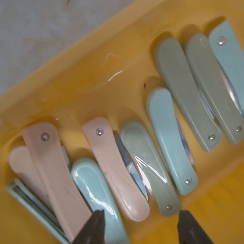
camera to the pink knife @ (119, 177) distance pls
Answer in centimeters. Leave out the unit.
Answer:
13.7
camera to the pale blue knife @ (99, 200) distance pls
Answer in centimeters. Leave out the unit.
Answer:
13.5
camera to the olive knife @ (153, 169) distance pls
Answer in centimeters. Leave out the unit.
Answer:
14.0
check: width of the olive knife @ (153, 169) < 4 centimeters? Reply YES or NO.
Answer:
YES.
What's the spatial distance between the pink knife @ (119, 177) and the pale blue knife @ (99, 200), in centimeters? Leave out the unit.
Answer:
2.4
